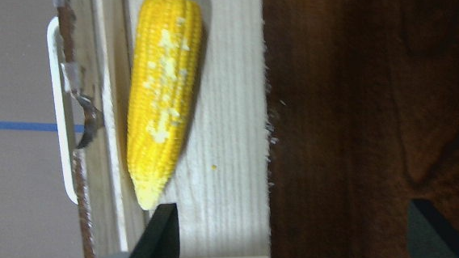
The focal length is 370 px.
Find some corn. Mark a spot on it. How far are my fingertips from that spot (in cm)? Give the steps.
Where the fingertips would meet: pixel (289, 209), depth ≈ 16.0 cm
Corn: pixel (170, 19), depth ≈ 28.8 cm
Ahead = object depth - fingertip depth = 28.8 - 16.0 = 12.8 cm
Right of the fingertips ≈ -8.2 cm
Down from the fingertips ≈ -10.1 cm
Straight-line distance = √(ahead² + right² + down²) = √(12.8² + (-8.2)² + (-10.1)²) = 18.3 cm
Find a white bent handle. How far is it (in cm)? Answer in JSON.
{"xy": [58, 86], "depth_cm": 31.4}
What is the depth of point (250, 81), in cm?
33.3
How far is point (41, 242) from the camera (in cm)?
48.3
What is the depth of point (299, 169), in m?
0.249
